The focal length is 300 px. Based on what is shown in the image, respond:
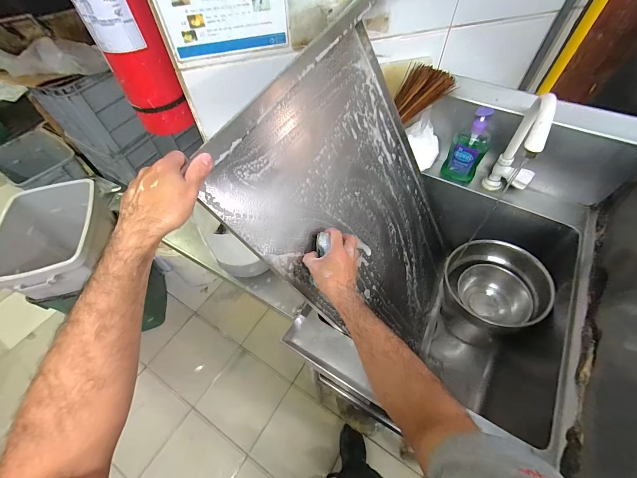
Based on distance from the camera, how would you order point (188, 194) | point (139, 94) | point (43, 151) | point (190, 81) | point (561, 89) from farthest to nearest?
point (43, 151) > point (561, 89) > point (139, 94) > point (190, 81) > point (188, 194)

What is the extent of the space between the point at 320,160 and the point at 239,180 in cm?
16.2

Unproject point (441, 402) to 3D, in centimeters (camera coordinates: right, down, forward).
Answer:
(14.1, 18.7, 33.8)

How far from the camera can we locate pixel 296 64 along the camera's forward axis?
1.455 ft

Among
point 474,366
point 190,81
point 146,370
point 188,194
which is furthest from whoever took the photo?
point 146,370

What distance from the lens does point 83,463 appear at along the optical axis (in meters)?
0.242

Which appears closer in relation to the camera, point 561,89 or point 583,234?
point 583,234

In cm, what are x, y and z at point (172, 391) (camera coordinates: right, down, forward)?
(-66.4, 69.1, 134.0)

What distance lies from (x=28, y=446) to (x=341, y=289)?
352mm

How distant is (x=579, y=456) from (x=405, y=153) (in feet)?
2.059

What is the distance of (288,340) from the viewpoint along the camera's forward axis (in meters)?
0.569

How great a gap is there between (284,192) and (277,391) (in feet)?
3.590

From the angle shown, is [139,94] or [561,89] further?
[561,89]

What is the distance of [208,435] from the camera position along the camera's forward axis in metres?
1.182

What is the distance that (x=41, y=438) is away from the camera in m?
0.226

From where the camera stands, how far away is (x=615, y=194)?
667 mm

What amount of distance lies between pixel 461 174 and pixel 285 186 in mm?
532

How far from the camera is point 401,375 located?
0.366 meters

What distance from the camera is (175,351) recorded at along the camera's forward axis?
1.398m

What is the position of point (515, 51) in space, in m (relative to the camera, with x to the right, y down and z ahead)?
(0.529, -0.501, 0.793)

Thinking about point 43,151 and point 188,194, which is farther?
point 43,151

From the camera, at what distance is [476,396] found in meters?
0.760

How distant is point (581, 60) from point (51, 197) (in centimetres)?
176.6
